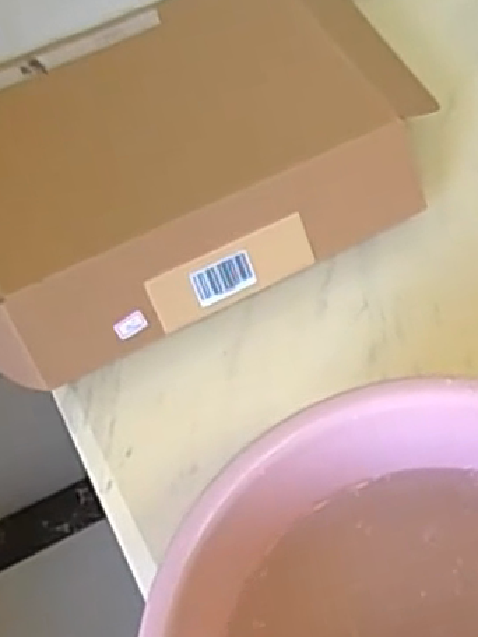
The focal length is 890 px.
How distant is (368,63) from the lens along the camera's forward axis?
76.6 centimetres

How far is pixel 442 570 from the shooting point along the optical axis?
0.58m

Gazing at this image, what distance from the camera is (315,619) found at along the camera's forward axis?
1.879 ft

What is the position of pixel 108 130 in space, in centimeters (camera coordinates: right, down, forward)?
(-10.6, -15.3, 73.7)

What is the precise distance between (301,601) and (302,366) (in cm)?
20.7

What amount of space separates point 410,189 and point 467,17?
27.5 cm

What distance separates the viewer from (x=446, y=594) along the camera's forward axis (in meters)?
0.57

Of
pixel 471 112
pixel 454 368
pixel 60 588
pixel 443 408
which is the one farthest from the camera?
pixel 60 588

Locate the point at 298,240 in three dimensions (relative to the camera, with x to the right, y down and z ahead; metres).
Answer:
(0.049, -0.064, 0.737)

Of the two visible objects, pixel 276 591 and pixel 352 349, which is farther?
pixel 352 349

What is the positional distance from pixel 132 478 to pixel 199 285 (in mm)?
161

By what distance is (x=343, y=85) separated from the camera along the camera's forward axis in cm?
73.8

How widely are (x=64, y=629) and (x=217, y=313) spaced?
0.78m

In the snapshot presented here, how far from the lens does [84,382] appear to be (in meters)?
0.74

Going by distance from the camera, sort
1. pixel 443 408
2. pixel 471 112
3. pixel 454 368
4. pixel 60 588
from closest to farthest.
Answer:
pixel 443 408 → pixel 454 368 → pixel 471 112 → pixel 60 588

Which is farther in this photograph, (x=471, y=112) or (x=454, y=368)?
(x=471, y=112)

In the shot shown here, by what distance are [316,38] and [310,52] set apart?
1.7 cm

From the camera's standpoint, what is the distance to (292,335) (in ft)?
2.41

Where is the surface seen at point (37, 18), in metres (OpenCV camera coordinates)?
(-0.181, -0.270, 0.822)

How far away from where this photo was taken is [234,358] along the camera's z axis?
0.73 metres

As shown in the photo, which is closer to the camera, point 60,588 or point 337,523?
point 337,523

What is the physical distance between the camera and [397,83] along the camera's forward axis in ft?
2.51

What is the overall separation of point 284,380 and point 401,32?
404 millimetres
